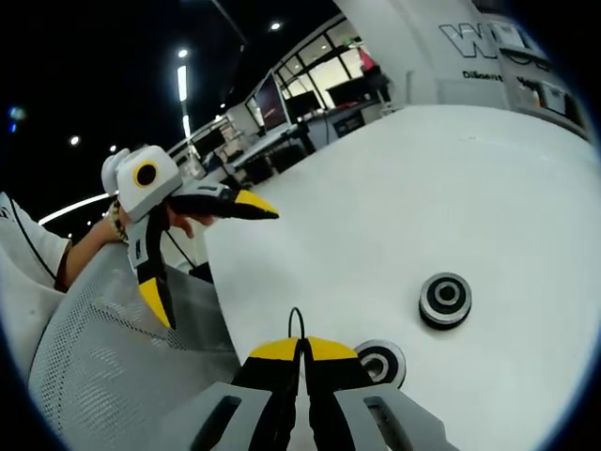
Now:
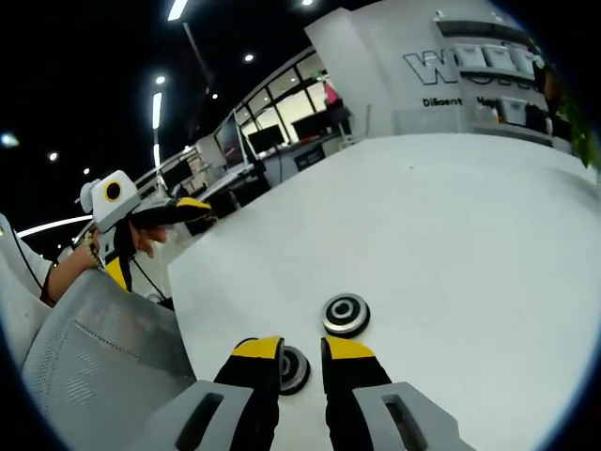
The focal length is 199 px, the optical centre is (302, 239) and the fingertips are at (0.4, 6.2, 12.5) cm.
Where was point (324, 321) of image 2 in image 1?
[424, 306]
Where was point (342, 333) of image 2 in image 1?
[445, 324]
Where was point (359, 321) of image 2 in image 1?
[465, 310]
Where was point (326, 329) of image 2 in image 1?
[423, 316]
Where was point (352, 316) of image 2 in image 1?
[458, 304]
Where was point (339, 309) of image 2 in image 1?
[443, 293]
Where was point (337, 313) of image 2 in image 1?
[441, 297]
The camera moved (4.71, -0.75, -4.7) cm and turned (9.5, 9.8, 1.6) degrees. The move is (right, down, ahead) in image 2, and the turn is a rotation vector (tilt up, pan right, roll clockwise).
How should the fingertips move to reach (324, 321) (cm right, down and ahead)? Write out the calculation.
Same point in image 1: (424, 306)
Lens distortion: too large to triangulate
Estimated depth ≈ 16.3 cm
Right of the camera ≈ 1.9 cm
Down from the camera ≈ 7.2 cm
From the fingertips = (right, down, depth) − fingertips = (1.9, 7.2, 16.3) − (0.4, 6.2, 12.5) = (1.5, 1.0, 3.8) cm
Between the fingers? no
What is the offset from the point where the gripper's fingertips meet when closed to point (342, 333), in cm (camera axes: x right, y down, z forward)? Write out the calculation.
Same point in image 1: (445, 324)
Lens distortion: too large to triangulate
Estimated depth ≈ 15.2 cm
Right of the camera ≈ 3.3 cm
Down from the camera ≈ 7.9 cm
From the fingertips = (right, down, depth) − fingertips = (3.3, 7.9, 15.2) − (0.4, 6.2, 12.5) = (2.9, 1.7, 2.7) cm
Between the fingers? no
